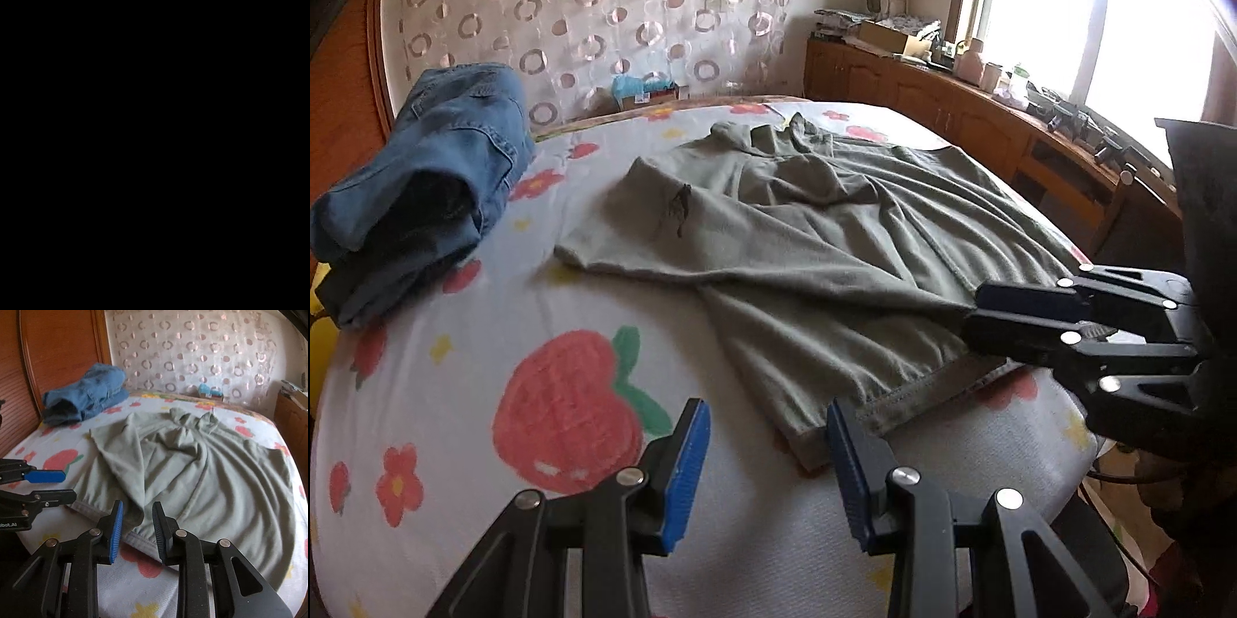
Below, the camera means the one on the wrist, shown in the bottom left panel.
Input: distance from pixel (173, 445) to pixel (147, 565)?
A. 0.045 m
B. 0.086 m
C. 0.317 m
D. 0.165 m
Output: D
Input: Give the depth of pixel (173, 445) relative to the camera.
A. 0.218 m
B. 0.150 m
C. 0.104 m
D. 0.072 m
Output: A
Input: distance camera pixel (202, 367)
A. 0.875 m
B. 1.544 m
Output: B
